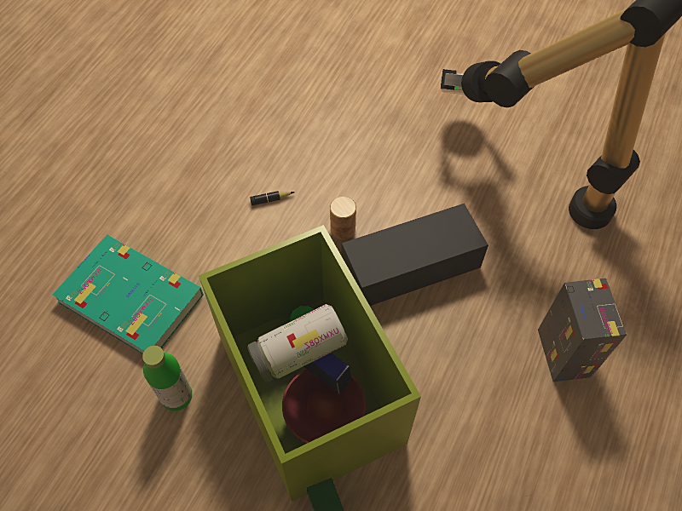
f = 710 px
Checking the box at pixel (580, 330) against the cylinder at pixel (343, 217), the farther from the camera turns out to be the cylinder.
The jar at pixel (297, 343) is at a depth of 1.0m.
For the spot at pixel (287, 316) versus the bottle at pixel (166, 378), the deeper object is the spot at pixel (287, 316).
